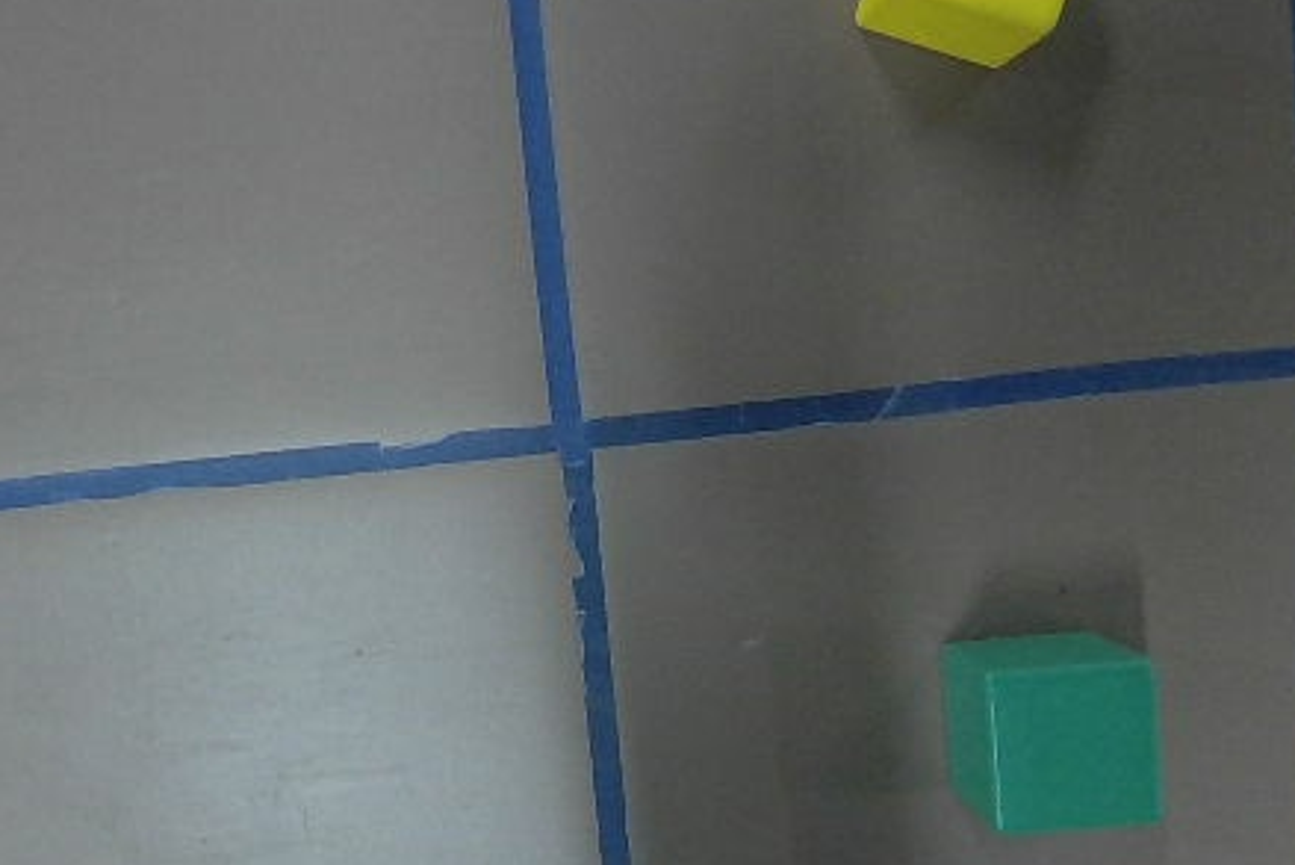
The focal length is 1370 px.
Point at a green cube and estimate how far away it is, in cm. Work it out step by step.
Location: (1051, 712)
Opposite edges: (951, 739), (1157, 725)
Span in pixels = √((1157 - 951)² + (739 - 725)²) = 206 px
Physical span ≈ 6.1 cm
Depth = focal length · physical span / span in pixels = 1370 · 6.1 / 206 = 40.6 cm
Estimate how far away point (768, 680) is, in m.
0.455
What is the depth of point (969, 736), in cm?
42.7
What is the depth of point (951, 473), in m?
0.447
